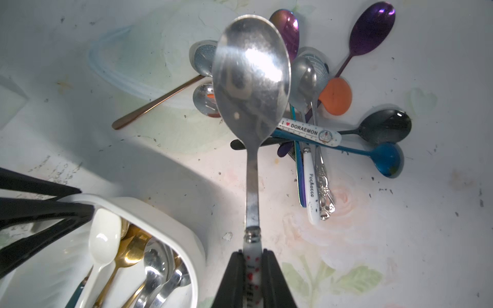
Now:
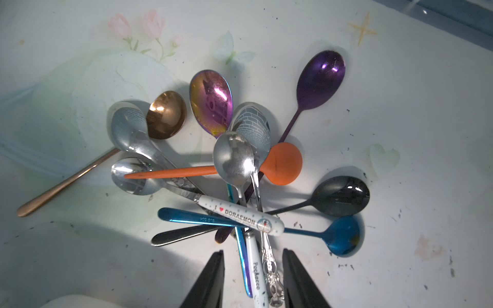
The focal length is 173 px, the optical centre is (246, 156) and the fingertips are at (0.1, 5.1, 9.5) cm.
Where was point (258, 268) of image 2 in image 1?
[313, 179]
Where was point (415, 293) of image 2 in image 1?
[447, 219]
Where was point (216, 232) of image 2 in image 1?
[279, 147]
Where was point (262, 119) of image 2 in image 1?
[319, 60]
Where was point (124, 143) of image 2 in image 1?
[205, 72]
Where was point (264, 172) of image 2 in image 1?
[322, 101]
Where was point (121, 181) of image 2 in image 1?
[200, 103]
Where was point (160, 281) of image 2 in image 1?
[225, 191]
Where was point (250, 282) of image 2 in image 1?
[305, 192]
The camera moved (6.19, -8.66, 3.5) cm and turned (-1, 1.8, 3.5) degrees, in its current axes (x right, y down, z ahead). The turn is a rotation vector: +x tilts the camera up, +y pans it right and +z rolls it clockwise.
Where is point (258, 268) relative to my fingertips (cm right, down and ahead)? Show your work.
Match in image 1: (313, 179)
Lens distortion: small
With the camera's turn undone = (313, 179) rotated by (1, -1.8, -3.5) degrees = (308, 172)
Shift in y = 172 - 268 = -96 px
Pixels from centre = 172 - 156 = 16 px
Depth = (focal length * move down - pixels from centre * move ahead) / shift = (173 * (-8.66) - 16 * 3.5) / (-96) = (-1498.18 - 56) / (-96) = -1554.18 / (-96) = 16.2 cm
Right of the camera: about 1.1 cm
Down from the camera: about 9.8 cm
From the fingertips = (right, down, depth) - fingertips = (1.1, 9.8, 16.2) - (0.1, 5.1, 9.5) = (1.0, 4.7, 6.7) cm
If I closed now, would that point be between the fingertips? no
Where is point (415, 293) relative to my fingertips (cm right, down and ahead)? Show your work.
Match in image 1: (447, 219)
Lens distortion: small
With the camera's turn undone = (447, 219) rotated by (1, -1.8, -3.5) degrees = (437, 202)
Shift in y = 202 - 293 = -91 px
Pixels from centre = 202 - 156 = 46 px
Depth = (focal length * move down - pixels from centre * move ahead) / shift = (173 * (-8.66) - 46 * 3.5) / (-91) = (-1498.18 - 161) / (-91) = -1659.18 / (-91) = 18.2 cm
Right of the camera: about 17.9 cm
Down from the camera: about 13.5 cm
From the fingertips = (right, down, depth) - fingertips = (17.9, 13.5, 18.2) - (0.1, 5.1, 9.5) = (17.8, 8.4, 8.7) cm
If I closed now, would that point be between the fingertips? no
